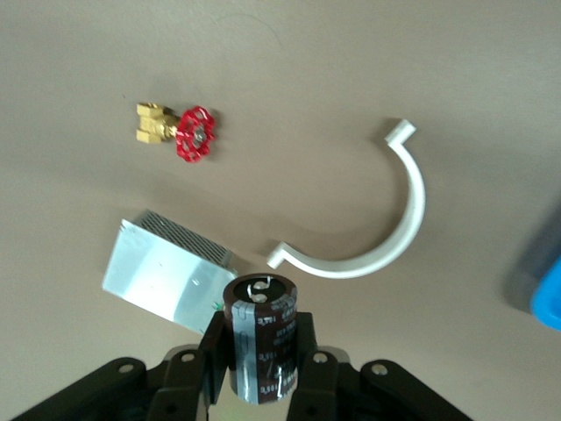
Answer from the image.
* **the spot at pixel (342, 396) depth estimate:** 4.2 inches
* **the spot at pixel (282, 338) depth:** 5.1 inches
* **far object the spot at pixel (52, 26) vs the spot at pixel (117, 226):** the spot at pixel (117, 226)
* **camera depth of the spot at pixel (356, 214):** 14.2 inches
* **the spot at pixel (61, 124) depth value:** 13.8 inches
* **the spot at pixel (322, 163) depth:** 13.4 inches
